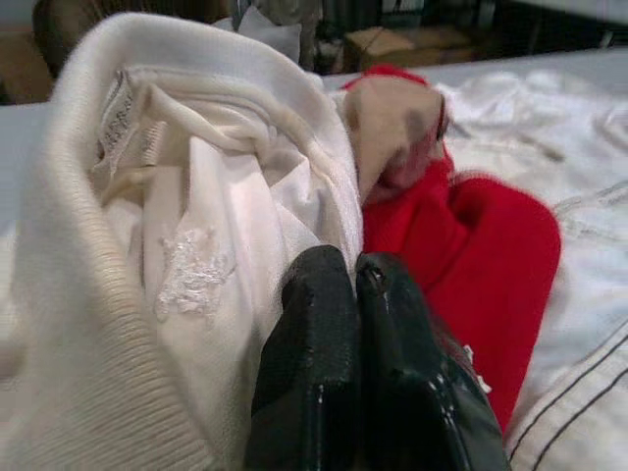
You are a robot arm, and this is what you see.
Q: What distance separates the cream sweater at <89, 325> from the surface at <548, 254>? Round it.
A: About 11 cm.
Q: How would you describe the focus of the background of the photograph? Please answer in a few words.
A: Soft and blurred
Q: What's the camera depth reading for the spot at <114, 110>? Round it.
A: About 10 cm.
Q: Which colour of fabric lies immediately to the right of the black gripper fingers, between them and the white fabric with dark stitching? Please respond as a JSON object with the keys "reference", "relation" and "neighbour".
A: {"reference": "black gripper fingers", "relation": "immediately to the right of", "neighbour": "red fabric"}
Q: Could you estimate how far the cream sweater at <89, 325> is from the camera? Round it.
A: About 7 cm.
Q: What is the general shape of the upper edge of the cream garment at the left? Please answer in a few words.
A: A rounded arch
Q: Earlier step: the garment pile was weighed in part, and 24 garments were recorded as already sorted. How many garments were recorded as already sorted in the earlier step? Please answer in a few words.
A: 24 garments
